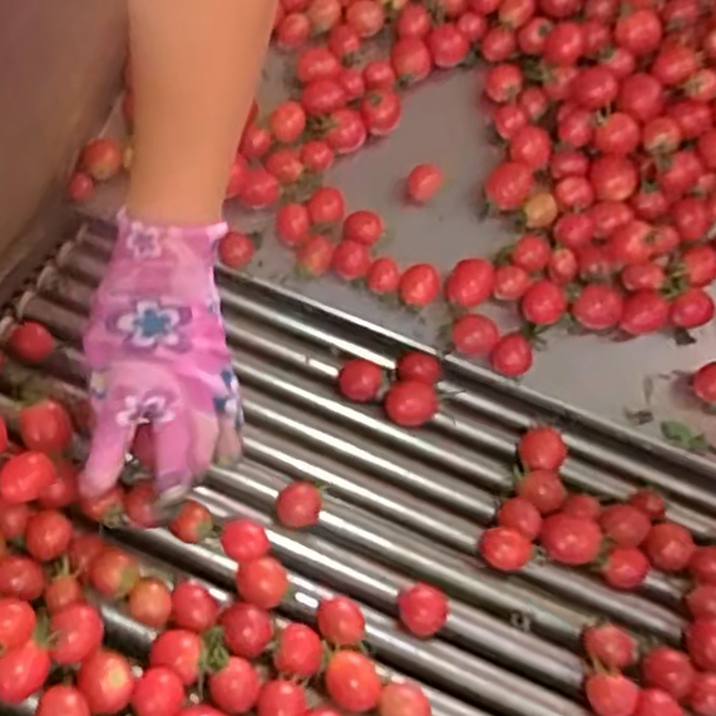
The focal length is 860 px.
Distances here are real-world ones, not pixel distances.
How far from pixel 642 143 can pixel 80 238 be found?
1.379ft

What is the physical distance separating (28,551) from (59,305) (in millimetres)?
215

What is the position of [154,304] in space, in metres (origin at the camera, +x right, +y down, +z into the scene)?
(-0.114, -0.030, 0.466)

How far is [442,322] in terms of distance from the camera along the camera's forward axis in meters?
0.661

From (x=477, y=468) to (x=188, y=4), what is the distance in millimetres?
380

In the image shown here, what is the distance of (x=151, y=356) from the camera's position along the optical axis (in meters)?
0.463

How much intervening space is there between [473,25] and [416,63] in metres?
0.054

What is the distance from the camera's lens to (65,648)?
16.39 inches

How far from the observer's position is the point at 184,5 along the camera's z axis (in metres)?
0.382

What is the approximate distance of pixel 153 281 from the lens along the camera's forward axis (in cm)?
46.6

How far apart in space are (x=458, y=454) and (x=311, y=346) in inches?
5.28

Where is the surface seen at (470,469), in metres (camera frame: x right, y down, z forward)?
(0.074, 0.080, 0.634)

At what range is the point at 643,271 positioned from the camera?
0.674 meters

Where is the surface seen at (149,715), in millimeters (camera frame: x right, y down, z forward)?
(-104, 179, 412)

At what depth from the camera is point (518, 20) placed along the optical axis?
2.330 feet

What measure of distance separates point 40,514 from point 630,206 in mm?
476

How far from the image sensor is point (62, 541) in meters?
0.458

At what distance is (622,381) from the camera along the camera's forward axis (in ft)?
2.211
